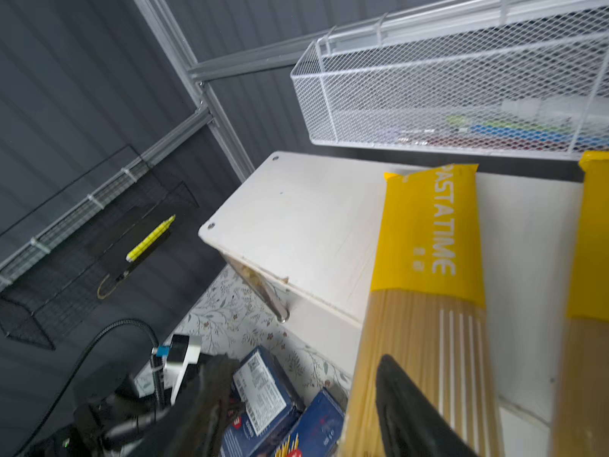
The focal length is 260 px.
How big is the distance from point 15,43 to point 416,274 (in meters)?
0.732

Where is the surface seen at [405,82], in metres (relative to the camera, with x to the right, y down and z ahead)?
(0.114, -0.155, 0.288)

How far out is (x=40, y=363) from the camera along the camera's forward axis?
57.3cm

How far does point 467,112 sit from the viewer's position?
0.279m

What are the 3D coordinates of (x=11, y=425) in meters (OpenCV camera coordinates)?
(-0.636, 0.402, 0.557)

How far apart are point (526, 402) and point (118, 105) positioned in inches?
30.98

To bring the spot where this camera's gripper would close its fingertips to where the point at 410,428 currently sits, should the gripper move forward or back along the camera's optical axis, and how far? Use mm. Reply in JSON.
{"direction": "back", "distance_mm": 26}

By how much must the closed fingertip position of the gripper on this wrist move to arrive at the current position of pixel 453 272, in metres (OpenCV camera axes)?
(0.112, -0.018, 0.096)

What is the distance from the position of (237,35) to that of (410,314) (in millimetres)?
597

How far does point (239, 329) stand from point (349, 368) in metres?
0.326

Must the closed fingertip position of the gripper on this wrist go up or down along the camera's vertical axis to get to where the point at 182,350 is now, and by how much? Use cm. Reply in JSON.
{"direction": "down", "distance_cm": 13.1}

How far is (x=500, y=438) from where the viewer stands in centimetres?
14.3

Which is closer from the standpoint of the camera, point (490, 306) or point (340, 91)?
point (490, 306)

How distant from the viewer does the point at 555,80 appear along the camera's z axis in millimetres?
220

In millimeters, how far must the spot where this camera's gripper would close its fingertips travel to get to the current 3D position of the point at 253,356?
488

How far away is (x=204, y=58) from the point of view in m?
0.633

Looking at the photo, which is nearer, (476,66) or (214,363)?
(214,363)

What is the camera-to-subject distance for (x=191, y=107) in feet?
2.315

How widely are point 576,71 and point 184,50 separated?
2.426 ft

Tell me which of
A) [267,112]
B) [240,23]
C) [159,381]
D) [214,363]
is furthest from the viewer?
[267,112]

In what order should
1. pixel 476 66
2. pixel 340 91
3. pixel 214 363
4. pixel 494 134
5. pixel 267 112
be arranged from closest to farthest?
pixel 214 363 < pixel 476 66 < pixel 494 134 < pixel 340 91 < pixel 267 112

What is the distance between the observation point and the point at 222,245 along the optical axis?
13.80 inches

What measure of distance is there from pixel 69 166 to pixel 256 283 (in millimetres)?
464

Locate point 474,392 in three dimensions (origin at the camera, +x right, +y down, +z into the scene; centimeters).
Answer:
(9.8, 8.9, 15.2)

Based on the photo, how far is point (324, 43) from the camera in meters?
0.407

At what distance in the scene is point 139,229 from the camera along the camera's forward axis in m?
0.566

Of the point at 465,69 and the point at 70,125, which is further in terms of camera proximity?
the point at 70,125
